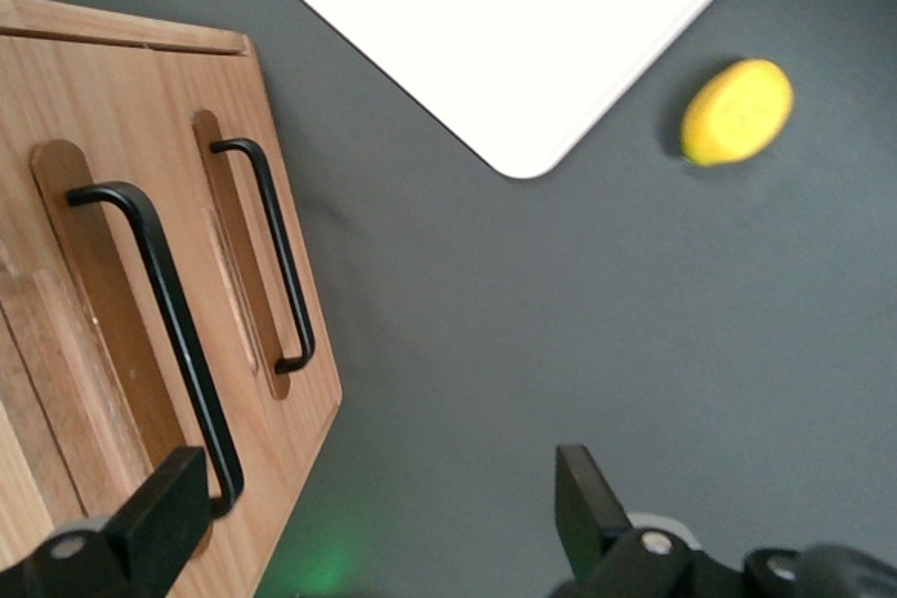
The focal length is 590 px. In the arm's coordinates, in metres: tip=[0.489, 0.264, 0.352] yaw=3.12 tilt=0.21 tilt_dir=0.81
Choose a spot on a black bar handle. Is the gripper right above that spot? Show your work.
Black bar handle: pixel (120, 194)
Spot straight below the gripper: (463, 193)
Offset right in the picture ≈ -0.132 m
Offset up in the picture ≈ 0.049 m
Picture right, in the arm's axes = (cos(yaw), sin(yaw)) = (cos(3.12), sin(3.12)) = (-1.000, 0.022)
Picture up, in the arm's axes = (-sin(yaw), cos(yaw)) = (-0.022, -1.000)
Move = offset right × picture right + offset up × picture up = -0.132 × (-1.000, 0.022) + 0.049 × (-0.022, -1.000) = (0.131, -0.052) m
New position = tip + move = (0.489, 0.264) + (0.131, -0.052) = (0.620, 0.212) m
Length of the move = √(0.131² + (-0.052)²) = 0.141 m
Lined up (within 0.02 m)? 0.141 ≥ 0.02, so no
